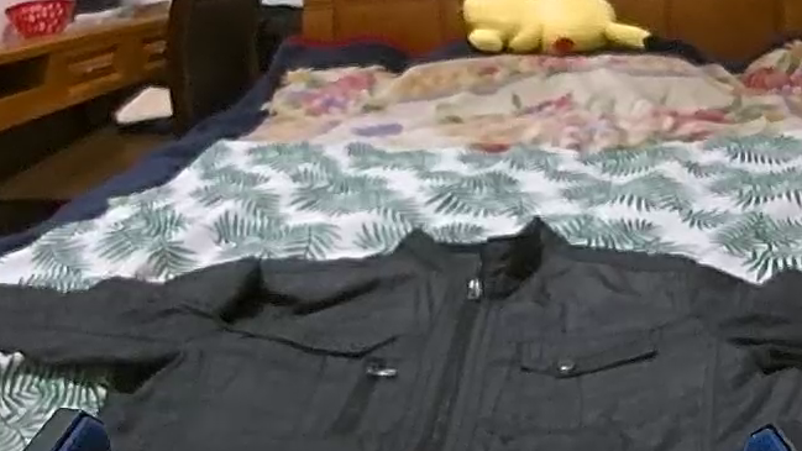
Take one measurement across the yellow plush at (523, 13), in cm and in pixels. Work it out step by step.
Actual span: about 39.1 cm
Opposite edges: (461, 16), (615, 10)
Apparent span = sqrt((615 - 461)^2 + (16 - 10)^2) = 154 px
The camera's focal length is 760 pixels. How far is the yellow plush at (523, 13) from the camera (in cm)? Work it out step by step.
Distance from the camera = focal length * actual span / apparent span = 760 * 39.1 / 154 = 193.0 cm
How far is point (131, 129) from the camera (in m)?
1.855
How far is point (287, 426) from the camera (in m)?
0.517
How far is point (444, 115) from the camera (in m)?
1.595
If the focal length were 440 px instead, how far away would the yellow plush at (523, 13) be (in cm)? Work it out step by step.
Distance from the camera = focal length * actual span / apparent span = 440 * 39.1 / 154 = 111.7 cm
